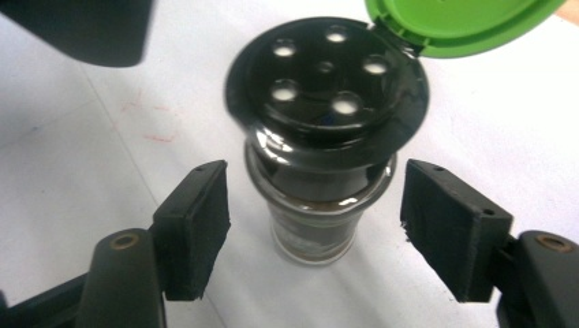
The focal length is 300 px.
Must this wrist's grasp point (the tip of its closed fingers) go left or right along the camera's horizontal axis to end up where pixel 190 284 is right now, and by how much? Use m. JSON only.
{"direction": "left", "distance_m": 0.031}

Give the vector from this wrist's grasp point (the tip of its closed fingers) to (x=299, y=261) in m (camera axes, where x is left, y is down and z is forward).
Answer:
(0.004, 0.037, 0.027)

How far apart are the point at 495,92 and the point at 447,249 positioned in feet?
0.513

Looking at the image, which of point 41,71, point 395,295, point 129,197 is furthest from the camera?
point 41,71

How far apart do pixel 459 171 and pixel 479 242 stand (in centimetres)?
10.6

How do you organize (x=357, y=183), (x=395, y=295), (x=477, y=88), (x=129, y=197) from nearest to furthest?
(x=357, y=183) < (x=395, y=295) < (x=129, y=197) < (x=477, y=88)

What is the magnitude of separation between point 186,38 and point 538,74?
0.243 metres

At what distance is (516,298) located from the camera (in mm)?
60

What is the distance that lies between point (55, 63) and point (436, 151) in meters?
0.267

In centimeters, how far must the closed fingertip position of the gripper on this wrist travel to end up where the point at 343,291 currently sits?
5.6

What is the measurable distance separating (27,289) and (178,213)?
0.445ft

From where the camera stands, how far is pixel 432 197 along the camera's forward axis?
0.268 feet

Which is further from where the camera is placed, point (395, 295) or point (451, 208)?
point (395, 295)

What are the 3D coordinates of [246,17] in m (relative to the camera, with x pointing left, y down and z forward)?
(0.033, -0.116, 0.231)

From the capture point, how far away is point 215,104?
190mm

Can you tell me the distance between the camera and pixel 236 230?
0.150 meters

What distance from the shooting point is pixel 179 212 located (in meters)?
0.065

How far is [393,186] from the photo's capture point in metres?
0.157

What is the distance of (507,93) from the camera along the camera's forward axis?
184 mm

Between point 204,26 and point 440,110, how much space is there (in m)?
0.180

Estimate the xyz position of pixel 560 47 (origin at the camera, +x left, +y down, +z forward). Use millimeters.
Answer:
(-186, -80, 201)

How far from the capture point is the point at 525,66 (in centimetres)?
19.4

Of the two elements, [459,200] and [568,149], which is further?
[568,149]

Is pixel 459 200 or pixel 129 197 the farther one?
pixel 129 197

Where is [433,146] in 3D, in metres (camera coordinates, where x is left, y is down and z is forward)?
(-0.083, -0.010, 0.168)

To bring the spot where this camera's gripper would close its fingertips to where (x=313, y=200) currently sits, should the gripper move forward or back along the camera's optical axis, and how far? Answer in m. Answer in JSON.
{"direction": "back", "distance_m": 0.039}

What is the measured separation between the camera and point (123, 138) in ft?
0.592
